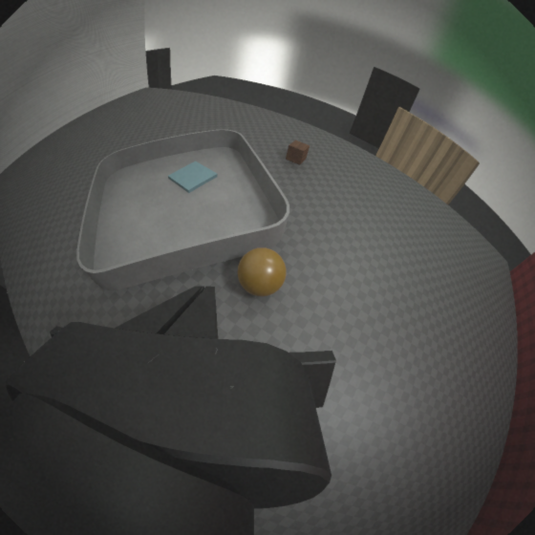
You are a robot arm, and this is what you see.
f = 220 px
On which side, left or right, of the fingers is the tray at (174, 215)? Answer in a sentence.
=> The tray is positioned to the gripper's left.
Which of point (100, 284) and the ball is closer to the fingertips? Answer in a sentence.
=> Of point (100, 284) and the ball, the fingertips are closer to the ball.
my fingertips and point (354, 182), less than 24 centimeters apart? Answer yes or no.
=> no
